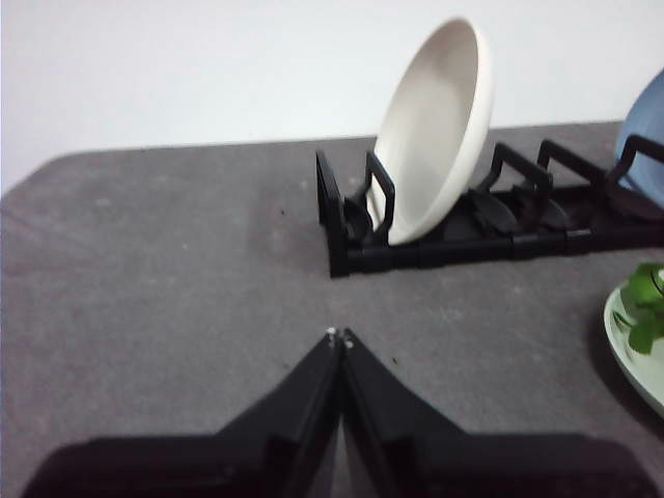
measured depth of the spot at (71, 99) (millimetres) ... 695
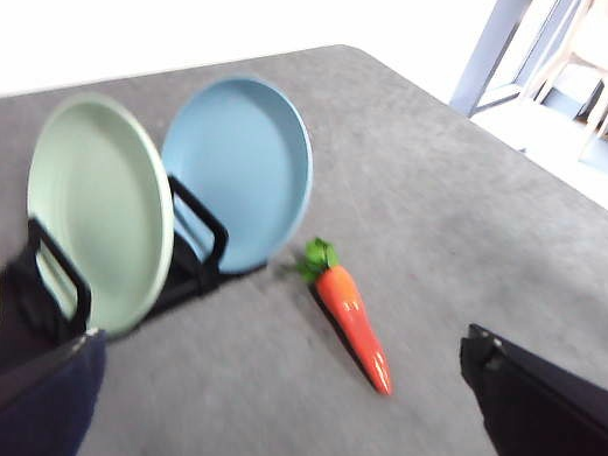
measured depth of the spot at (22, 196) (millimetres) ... 588
